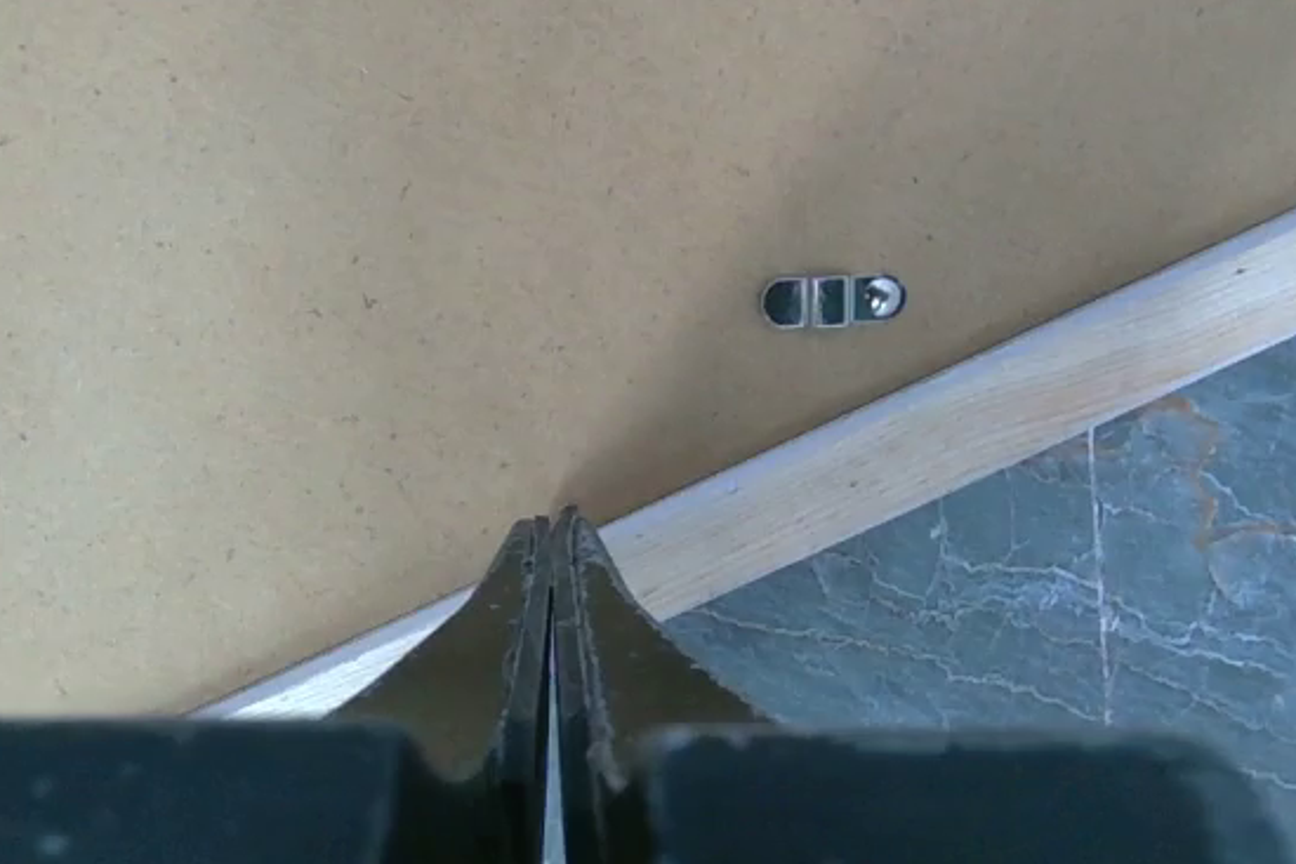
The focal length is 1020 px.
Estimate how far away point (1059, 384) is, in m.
0.163
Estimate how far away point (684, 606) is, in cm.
16.7
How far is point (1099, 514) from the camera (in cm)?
17.6
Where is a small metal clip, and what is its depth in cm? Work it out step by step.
Location: (807, 302)
Endpoints: (762, 303), (903, 299)
Apparent size = √((903 - 762)² + (303 - 299)²) = 141 px
Actual size ≈ 2.3 cm
Distance from the camera = focal length × actual size / apparent size = 1020 × 2.3 / 141 = 16.6 cm
